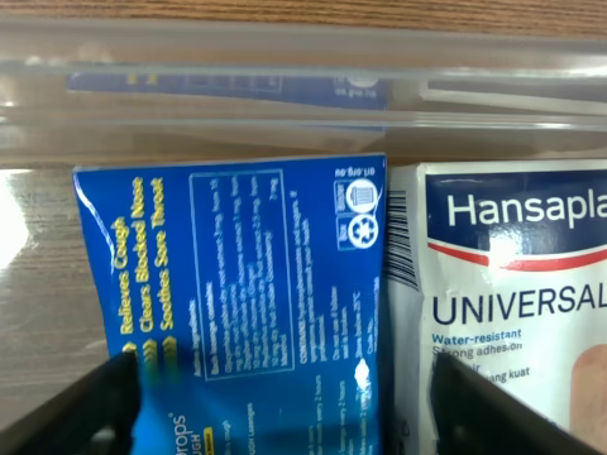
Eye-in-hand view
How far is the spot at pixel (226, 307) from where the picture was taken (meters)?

0.103 m

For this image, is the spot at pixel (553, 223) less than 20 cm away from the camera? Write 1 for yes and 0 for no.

1

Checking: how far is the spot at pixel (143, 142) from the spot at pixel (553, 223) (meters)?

0.127 m

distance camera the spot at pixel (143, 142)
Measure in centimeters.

13.7 cm

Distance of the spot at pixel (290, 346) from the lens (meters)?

0.108 m

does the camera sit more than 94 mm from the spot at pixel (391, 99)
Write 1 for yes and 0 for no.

1

